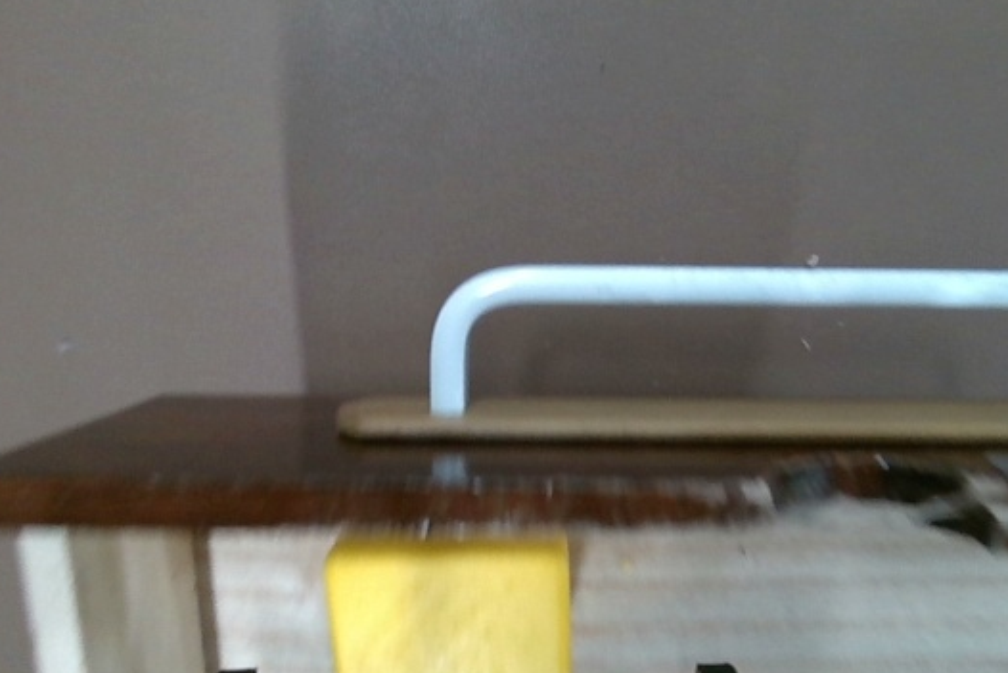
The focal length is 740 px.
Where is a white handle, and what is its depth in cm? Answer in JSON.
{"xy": [508, 286], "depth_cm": 14.5}
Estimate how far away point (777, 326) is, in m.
0.278
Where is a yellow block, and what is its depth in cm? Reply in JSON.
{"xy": [449, 627], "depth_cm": 15.3}
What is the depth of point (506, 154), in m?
0.263
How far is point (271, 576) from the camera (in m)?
0.204
